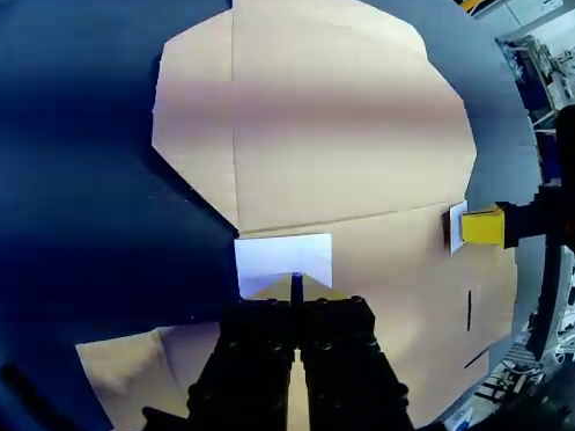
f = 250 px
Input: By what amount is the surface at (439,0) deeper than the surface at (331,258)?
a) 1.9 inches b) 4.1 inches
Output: b)
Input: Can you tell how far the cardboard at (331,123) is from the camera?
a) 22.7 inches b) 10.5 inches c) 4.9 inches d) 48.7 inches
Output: c)
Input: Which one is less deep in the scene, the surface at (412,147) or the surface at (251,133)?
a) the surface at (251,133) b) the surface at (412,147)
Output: a)
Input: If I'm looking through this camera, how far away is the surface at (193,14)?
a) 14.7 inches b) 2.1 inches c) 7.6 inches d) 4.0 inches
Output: d)
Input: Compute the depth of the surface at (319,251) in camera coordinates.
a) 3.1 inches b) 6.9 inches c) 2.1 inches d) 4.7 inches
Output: d)
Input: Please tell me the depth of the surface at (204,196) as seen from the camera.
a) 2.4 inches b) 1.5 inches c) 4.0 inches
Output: c)
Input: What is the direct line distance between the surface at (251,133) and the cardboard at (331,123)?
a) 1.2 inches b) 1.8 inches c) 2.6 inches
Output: b)
